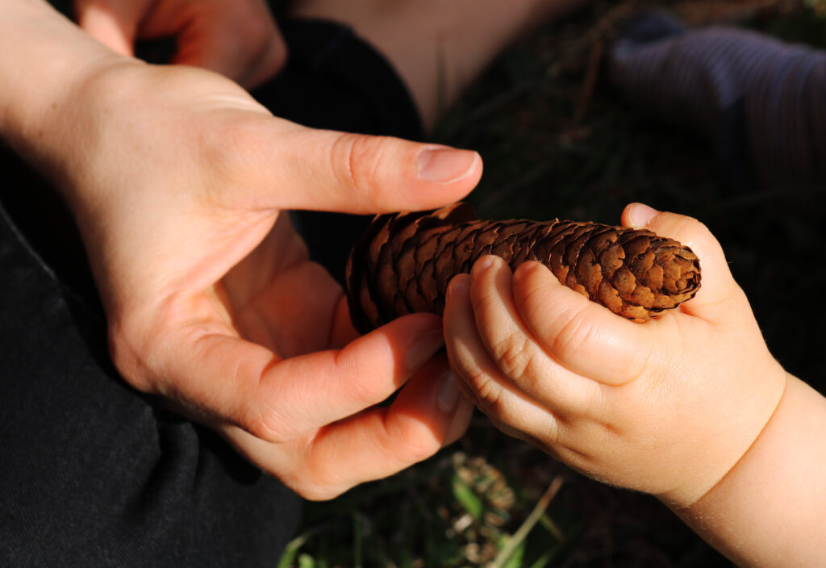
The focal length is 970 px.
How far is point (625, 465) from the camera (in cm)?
26.0
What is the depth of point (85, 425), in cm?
29.7
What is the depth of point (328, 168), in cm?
26.6
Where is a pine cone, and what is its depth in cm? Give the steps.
Pixel: (562, 248)
Endpoints: (349, 260), (698, 265)
Span in the image = √((698 − 349)² + (265 − 260)²) = 349 px
Physical span ≈ 9.0 cm
Depth = focal length × physical span / span in the image = 970 × 9.0 / 349 = 25.0 cm
